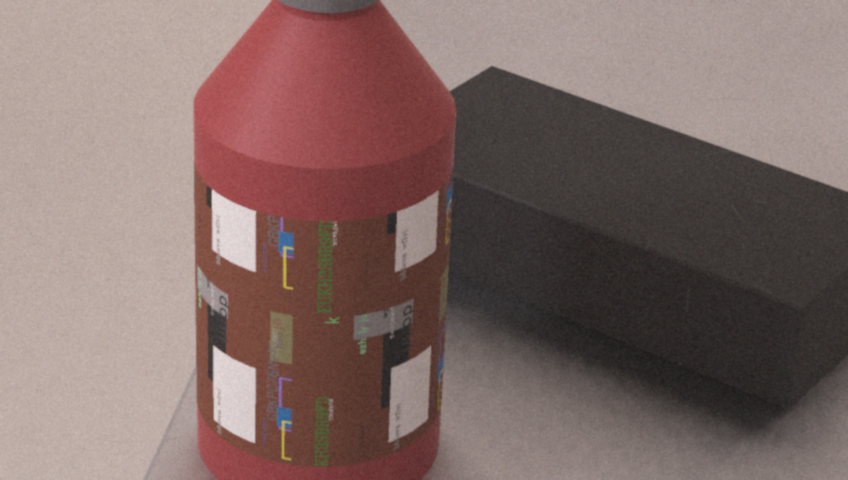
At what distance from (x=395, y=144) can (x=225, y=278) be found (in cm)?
6.1

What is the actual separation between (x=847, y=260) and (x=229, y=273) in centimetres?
19.5

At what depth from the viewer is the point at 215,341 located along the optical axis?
64.5cm

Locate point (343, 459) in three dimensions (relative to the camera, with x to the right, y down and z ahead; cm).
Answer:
(-2.2, 5.9, 64.9)

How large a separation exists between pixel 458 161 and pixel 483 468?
0.119 meters

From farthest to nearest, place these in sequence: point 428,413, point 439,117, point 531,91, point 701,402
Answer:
point 531,91 > point 701,402 > point 428,413 > point 439,117

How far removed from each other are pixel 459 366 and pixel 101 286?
1.433 m

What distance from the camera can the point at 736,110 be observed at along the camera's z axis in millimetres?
871

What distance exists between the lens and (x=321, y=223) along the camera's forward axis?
0.611 m

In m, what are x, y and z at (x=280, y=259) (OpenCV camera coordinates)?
(-0.037, 0.005, 0.618)

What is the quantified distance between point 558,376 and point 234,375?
0.385 feet

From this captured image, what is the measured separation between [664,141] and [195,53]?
1.788m

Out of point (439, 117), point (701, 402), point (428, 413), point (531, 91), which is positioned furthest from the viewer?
point (531, 91)

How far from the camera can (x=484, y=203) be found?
747mm

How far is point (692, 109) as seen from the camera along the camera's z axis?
0.871 metres

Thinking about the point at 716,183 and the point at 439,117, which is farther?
the point at 716,183

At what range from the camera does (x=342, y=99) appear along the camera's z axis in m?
0.605

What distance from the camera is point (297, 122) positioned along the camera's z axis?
1.981 ft

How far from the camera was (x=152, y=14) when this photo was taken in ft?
8.538

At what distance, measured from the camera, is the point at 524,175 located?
751 millimetres

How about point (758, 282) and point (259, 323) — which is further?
point (758, 282)

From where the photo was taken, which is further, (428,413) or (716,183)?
(716,183)

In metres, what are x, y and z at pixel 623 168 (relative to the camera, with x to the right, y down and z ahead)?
(0.063, -0.022, 0.757)
